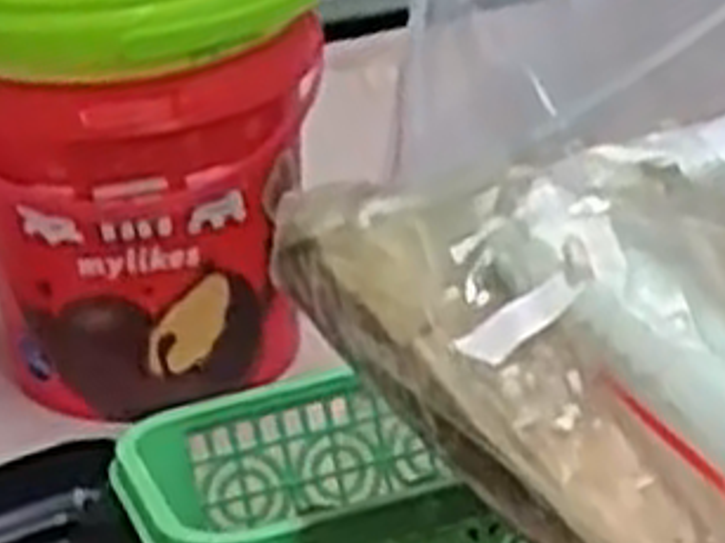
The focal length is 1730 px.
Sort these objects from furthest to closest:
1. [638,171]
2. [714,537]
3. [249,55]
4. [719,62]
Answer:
[249,55] > [719,62] > [638,171] > [714,537]

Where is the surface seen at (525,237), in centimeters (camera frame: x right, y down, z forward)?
(3.3, -0.7, 35.4)

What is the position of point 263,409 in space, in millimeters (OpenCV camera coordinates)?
(-29, 40, 505)

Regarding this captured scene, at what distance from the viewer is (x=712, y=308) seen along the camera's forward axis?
1.040 ft

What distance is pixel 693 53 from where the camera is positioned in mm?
470

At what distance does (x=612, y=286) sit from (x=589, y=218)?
1.14 inches

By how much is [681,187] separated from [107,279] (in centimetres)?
24.8

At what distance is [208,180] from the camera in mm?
551

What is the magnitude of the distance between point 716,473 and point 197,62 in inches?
11.52

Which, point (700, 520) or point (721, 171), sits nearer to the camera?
point (700, 520)

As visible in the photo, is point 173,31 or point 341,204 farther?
point 173,31

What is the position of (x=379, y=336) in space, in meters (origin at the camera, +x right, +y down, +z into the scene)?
(0.003, 0.014, 0.361)

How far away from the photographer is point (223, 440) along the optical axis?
49.8 centimetres

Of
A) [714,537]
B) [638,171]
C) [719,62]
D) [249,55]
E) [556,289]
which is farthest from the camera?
[249,55]

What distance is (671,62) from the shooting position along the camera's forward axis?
47.0 centimetres

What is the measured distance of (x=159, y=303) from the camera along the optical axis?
56.9 cm

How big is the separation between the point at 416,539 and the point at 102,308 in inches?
7.03

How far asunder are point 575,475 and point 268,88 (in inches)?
10.75

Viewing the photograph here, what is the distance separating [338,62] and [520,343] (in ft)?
1.900

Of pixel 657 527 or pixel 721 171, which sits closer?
pixel 657 527

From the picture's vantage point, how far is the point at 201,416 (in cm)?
50.0

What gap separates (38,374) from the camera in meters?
0.594

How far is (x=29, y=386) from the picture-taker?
0.601 metres
